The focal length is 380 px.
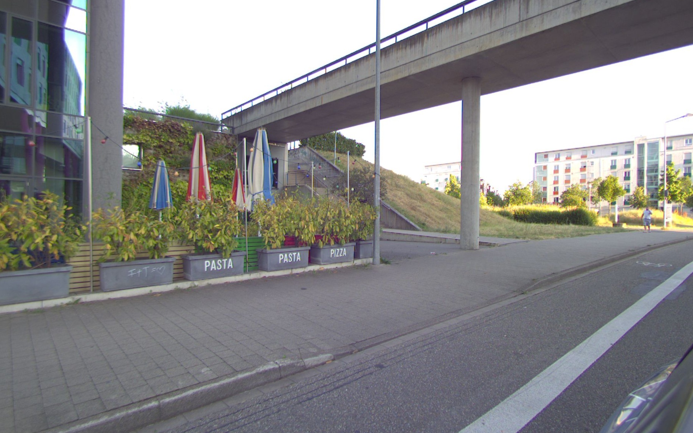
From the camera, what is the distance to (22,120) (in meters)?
11.2

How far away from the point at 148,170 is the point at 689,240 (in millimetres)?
26130

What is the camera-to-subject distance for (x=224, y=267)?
6652mm

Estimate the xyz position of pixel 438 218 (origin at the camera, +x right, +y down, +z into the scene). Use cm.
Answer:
(564, 9, 2308)

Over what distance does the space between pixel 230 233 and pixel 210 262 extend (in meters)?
0.58

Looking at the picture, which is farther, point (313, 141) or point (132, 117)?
point (313, 141)

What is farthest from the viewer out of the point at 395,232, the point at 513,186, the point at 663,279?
the point at 513,186

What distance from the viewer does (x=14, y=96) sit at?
1110cm

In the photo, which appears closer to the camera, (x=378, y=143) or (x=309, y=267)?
(x=309, y=267)

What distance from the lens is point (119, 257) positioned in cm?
558

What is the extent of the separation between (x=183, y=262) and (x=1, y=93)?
961cm

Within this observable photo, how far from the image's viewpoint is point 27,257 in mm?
4914

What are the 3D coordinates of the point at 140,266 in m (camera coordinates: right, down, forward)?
(-3.16, 0.75, 5.73)

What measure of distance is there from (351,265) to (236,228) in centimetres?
287

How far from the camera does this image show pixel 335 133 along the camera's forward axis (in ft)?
96.0

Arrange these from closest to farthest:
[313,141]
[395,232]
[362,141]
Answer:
[395,232] < [313,141] < [362,141]

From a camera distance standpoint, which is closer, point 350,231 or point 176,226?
point 176,226

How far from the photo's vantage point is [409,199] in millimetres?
25317

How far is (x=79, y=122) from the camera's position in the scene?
5343 millimetres

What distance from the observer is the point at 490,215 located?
3059 centimetres

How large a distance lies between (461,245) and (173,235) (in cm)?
974

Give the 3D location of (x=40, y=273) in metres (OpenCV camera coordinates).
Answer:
(-4.04, 0.73, 4.91)

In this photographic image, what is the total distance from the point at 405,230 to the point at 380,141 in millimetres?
10473
